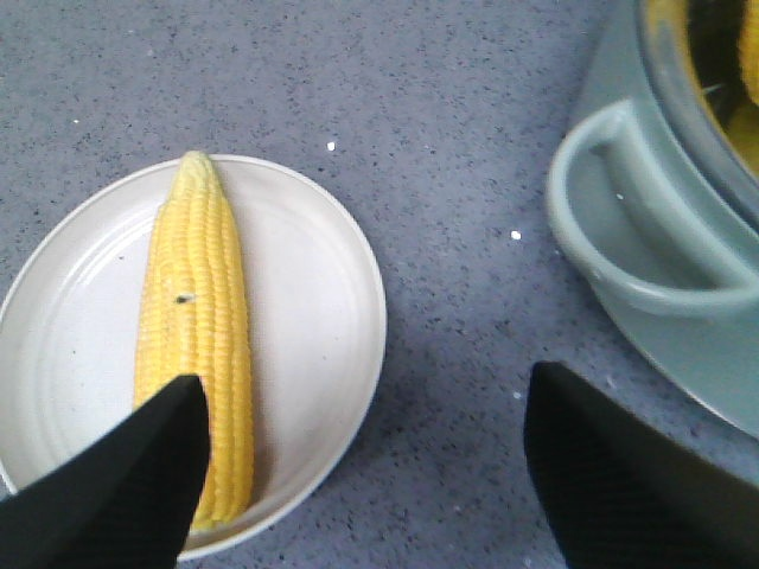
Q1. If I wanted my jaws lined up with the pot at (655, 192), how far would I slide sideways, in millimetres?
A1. Right by 87 millimetres

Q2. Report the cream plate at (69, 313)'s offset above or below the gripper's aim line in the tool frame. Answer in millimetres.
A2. Down by 71 millimetres

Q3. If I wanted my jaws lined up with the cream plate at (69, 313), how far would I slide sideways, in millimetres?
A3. Left by 152 millimetres

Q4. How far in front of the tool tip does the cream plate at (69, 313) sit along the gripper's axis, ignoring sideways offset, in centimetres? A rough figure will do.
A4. Around 18 centimetres

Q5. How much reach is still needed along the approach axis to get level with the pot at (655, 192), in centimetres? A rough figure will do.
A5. Around 7 centimetres

